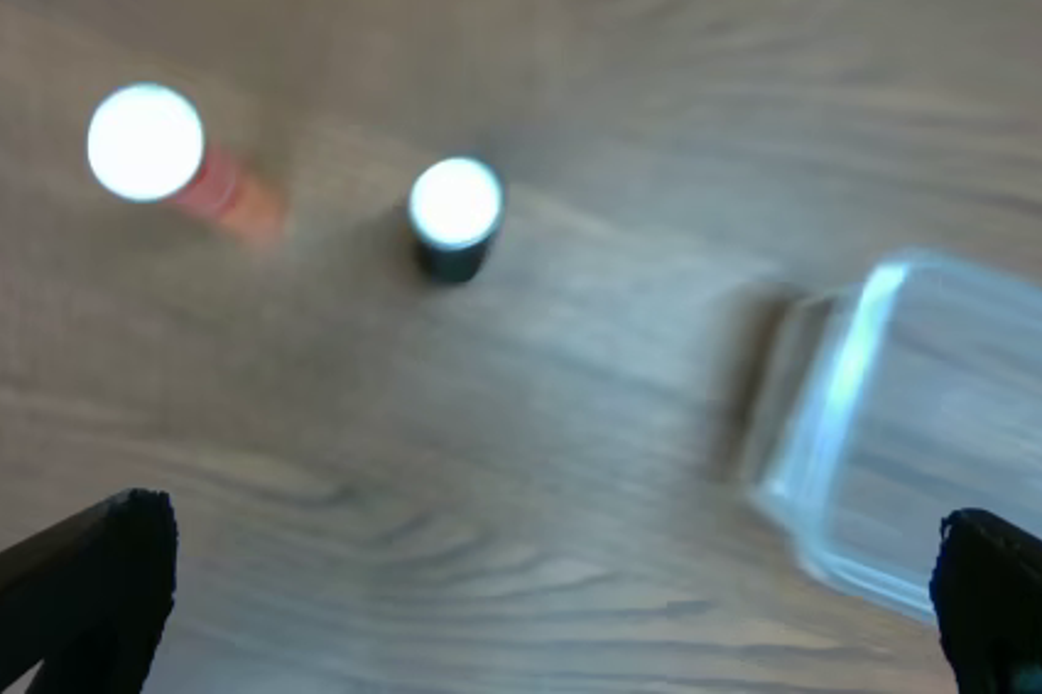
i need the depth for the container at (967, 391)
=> 40.3 centimetres.
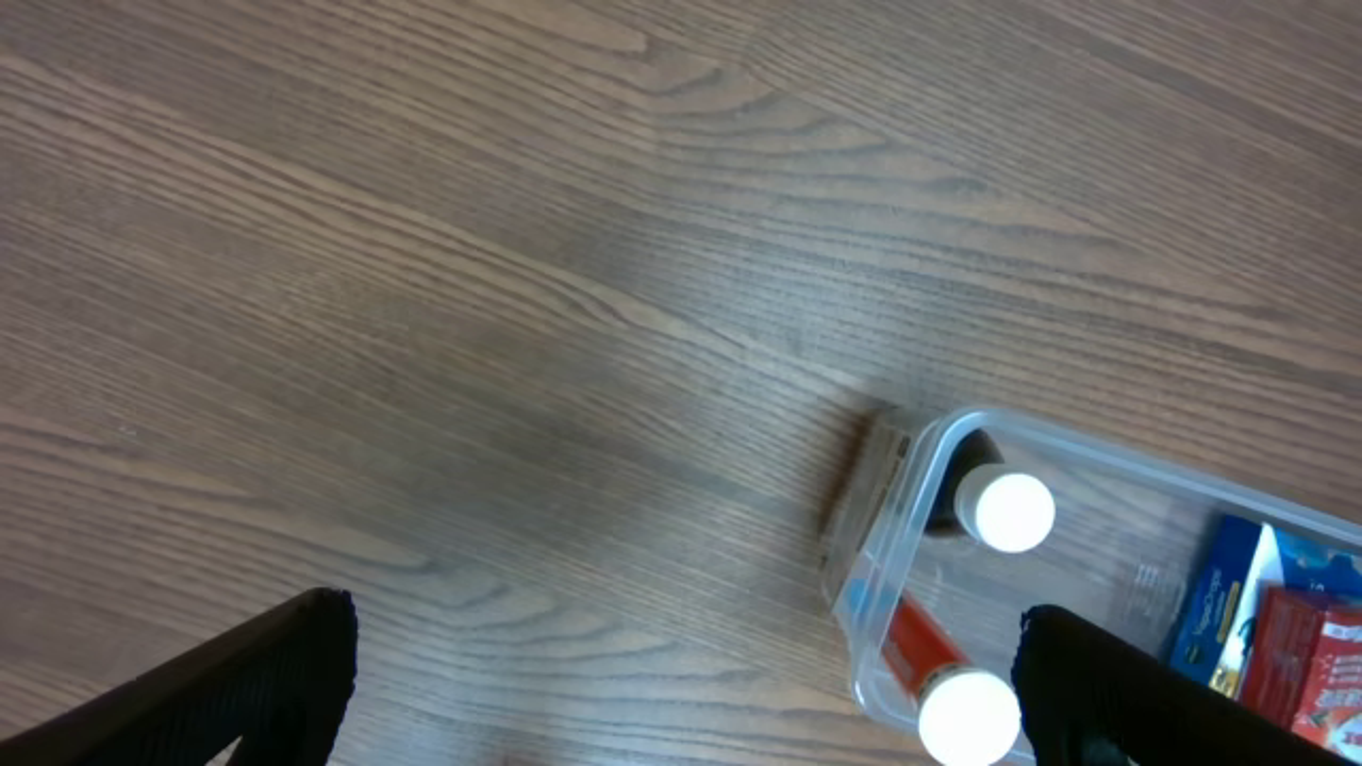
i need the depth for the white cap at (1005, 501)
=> 24.8 centimetres.
